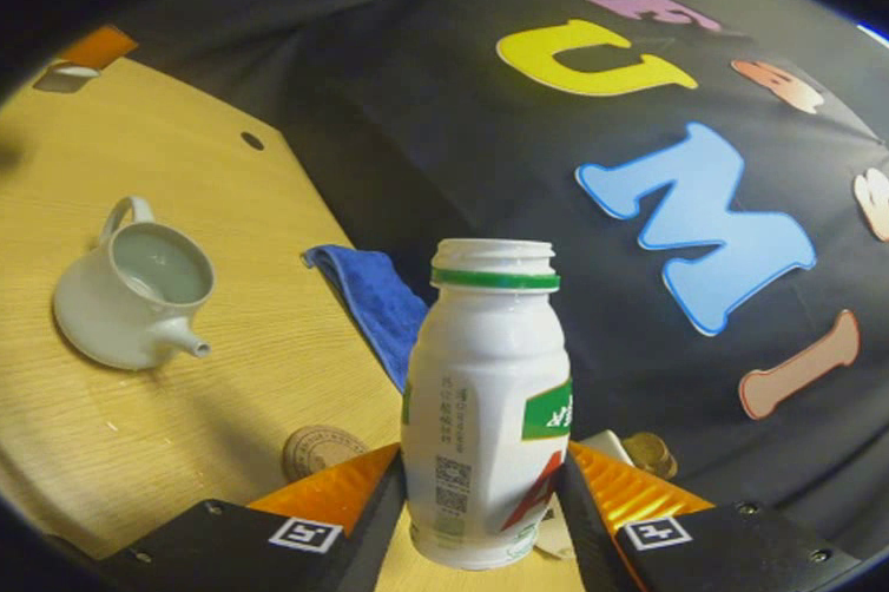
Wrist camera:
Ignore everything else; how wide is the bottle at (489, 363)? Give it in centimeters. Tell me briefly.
It's about 5.1 cm across.
